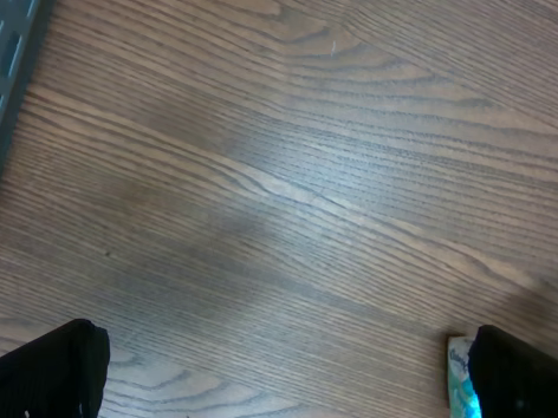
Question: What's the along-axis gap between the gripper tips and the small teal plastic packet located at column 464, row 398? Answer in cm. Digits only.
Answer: 12.7

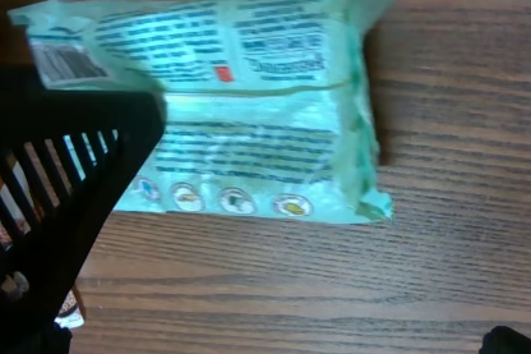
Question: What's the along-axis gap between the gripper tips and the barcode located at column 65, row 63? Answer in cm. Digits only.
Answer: 6.8

